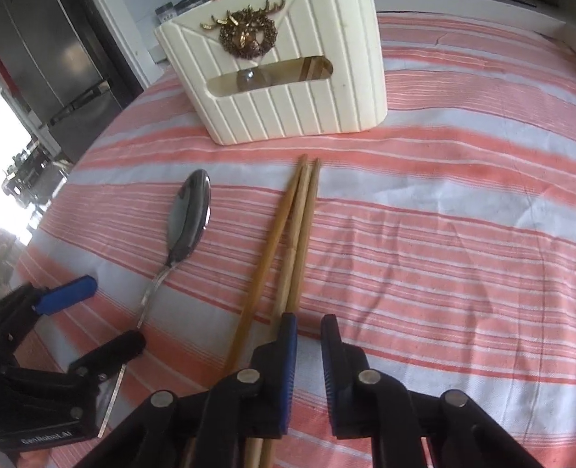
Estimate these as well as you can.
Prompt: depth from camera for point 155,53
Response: It's 62.5 centimetres away.

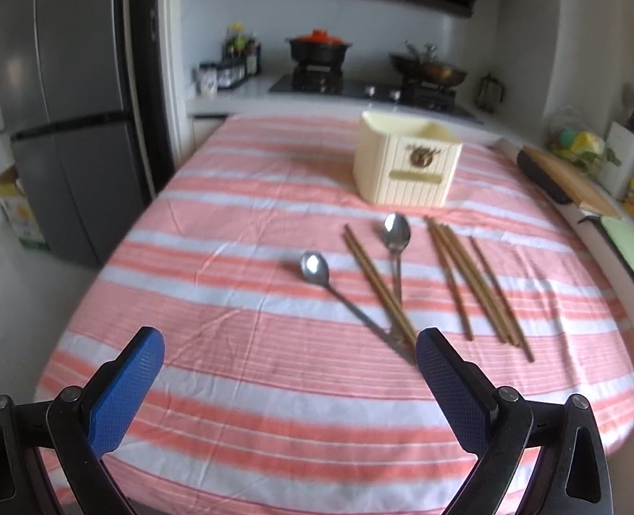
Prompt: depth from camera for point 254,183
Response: It's 48.9 centimetres away.

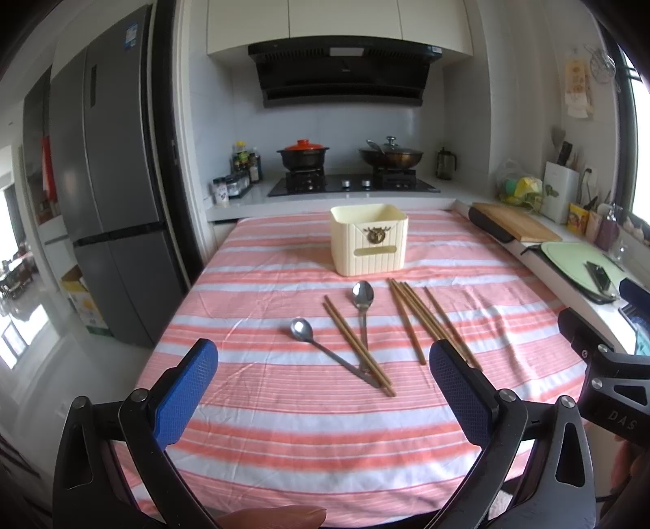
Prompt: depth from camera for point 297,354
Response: It's 36.9 centimetres away.

